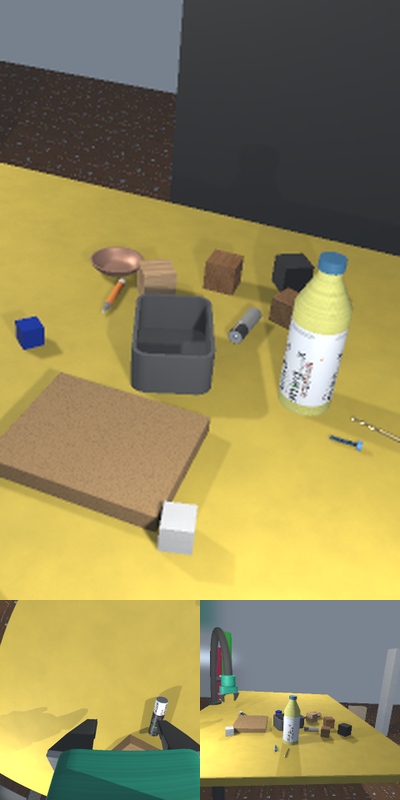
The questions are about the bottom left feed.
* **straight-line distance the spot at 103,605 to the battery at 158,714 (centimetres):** 16
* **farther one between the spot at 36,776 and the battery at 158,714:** spot at 36,776
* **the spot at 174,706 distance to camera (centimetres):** 21
